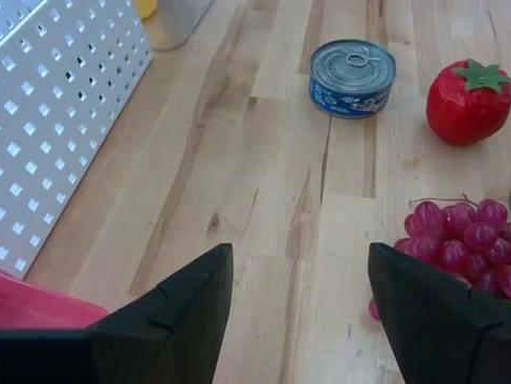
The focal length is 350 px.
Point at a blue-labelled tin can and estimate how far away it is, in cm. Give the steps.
Position in the image: (351, 63)
Opposite edges: (311, 78), (394, 78)
Apparent size = 394 - 311 = 83 px
True size ≈ 7.7 cm
Depth = focal length × true size / apparent size = 350 × 7.7 / 83 = 32.5 cm
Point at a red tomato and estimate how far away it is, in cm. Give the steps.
Position in the image: (471, 90)
Opposite edges: (467, 144), (471, 60)
Apparent size = √((471 - 467)² + (144 - 60)²) = 84 px
True size ≈ 7.0 cm
Depth = focal length × true size / apparent size = 350 × 7.0 / 84 = 29.2 cm
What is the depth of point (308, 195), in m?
0.291
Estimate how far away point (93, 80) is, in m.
0.309
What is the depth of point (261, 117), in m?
0.346
